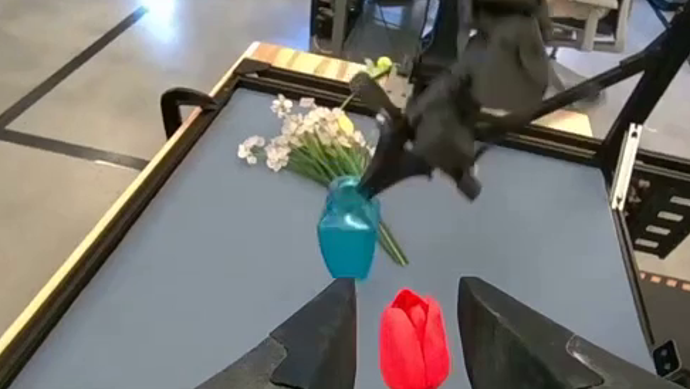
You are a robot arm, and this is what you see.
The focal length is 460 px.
depth to the point at (90, 283): 57.3 cm
the point at (243, 251) distance from lens: 63.2 cm
deeper object, the point at (216, 362) vs the point at (445, 278): the point at (445, 278)
Euclidean the point at (78, 318)–the point at (445, 278): 46.2 cm
distance camera to the point at (507, 148): 87.5 cm
the point at (328, 321) → the point at (243, 251) length: 57.1 cm
spatial distance the point at (90, 283) to the point at (507, 148): 72.3 cm
